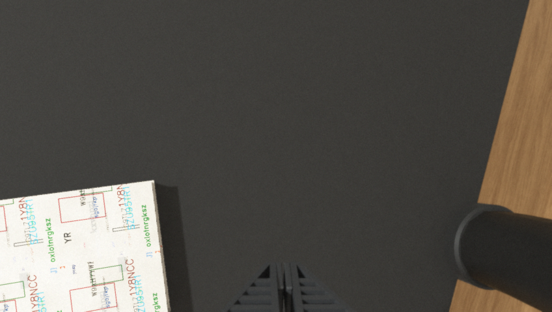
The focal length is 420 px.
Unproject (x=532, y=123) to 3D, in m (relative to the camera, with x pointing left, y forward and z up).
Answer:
(-0.834, 1.372, 0.105)

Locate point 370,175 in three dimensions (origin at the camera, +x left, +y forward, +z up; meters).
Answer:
(-0.098, 0.440, -0.020)

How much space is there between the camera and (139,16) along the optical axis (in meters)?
0.400

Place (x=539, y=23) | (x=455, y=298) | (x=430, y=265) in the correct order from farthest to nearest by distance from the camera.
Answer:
(x=539, y=23) > (x=455, y=298) > (x=430, y=265)

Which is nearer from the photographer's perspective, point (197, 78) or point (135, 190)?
point (135, 190)

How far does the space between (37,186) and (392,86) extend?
0.359 metres

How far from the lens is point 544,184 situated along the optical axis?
4.503 ft

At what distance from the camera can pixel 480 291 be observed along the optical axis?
1.314 m

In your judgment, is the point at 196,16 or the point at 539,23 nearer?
the point at 196,16

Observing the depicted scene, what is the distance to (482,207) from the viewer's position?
1.455 ft

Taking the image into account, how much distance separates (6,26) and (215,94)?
0.193 meters

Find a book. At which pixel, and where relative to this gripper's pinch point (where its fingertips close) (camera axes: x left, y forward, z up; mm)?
(83, 251), offset (165, 201, -37)

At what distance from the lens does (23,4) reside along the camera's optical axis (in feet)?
1.250

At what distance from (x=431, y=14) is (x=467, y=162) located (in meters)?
0.166

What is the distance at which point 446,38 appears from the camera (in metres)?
0.463

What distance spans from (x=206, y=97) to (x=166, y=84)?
38mm

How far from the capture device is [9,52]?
37.7 cm

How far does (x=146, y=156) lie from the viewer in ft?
1.303
